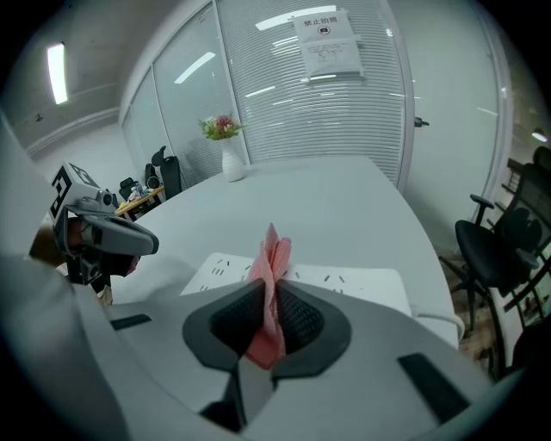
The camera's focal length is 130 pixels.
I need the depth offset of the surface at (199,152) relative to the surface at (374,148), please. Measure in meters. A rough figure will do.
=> 0.61
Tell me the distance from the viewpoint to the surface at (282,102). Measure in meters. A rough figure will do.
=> 0.69
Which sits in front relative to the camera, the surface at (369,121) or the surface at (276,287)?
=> surface at (276,287)
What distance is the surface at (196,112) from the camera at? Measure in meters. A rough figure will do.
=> 0.97
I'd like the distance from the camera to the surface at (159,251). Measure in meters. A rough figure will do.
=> 0.24
